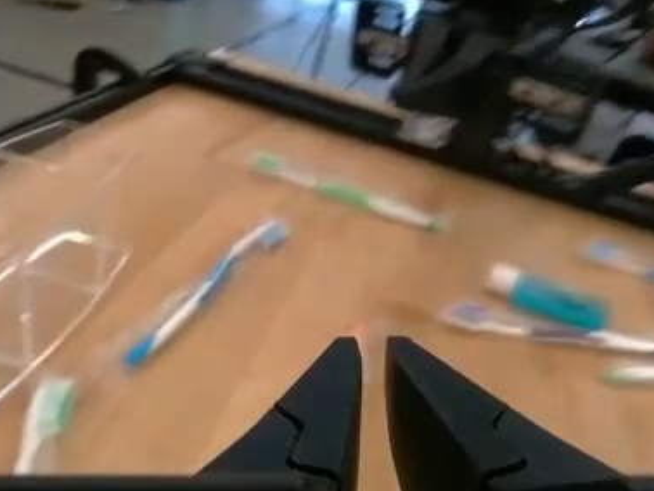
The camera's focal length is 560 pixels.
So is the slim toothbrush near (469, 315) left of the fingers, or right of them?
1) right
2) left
1
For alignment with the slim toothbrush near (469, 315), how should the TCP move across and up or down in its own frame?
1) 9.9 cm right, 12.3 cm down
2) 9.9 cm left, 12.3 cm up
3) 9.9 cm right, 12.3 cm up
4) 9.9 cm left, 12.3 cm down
1
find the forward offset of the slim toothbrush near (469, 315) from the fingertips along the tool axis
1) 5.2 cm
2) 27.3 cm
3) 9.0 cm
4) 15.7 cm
2
